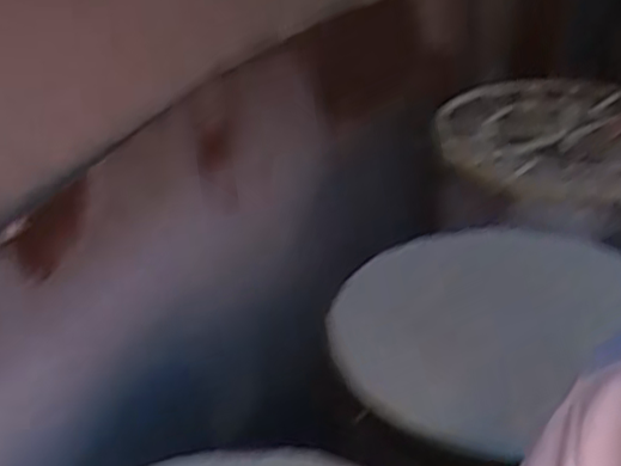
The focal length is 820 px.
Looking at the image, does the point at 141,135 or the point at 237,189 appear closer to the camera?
the point at 141,135

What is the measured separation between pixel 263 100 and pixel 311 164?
16.2 centimetres

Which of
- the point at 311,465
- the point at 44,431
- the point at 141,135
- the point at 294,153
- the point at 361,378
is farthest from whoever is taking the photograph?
the point at 294,153

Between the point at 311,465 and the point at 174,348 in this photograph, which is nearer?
the point at 311,465

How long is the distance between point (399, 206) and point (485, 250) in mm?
526

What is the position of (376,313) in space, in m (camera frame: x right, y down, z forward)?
(0.067, 0.083, 0.836)

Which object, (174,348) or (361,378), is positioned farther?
(174,348)

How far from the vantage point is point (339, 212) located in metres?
1.380

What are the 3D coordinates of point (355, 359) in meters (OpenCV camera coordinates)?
(0.043, 0.120, 0.773)

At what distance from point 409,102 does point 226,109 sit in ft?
1.739

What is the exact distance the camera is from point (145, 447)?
40.19 inches

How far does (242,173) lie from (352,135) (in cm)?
30.1

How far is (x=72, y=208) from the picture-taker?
856 mm

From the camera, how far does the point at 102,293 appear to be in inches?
37.48

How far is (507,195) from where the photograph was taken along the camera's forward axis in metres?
1.158

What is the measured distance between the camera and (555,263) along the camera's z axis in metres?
0.919

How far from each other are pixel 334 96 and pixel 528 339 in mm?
670

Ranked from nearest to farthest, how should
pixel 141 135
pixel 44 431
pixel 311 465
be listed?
pixel 311 465 < pixel 44 431 < pixel 141 135

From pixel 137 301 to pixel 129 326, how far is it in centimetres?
3.2

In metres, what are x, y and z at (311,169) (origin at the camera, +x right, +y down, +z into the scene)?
(0.002, -0.103, 1.320)

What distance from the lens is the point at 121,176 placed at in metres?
0.921

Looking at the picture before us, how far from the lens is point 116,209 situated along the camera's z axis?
931 millimetres

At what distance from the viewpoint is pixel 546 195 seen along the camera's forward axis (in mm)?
1155
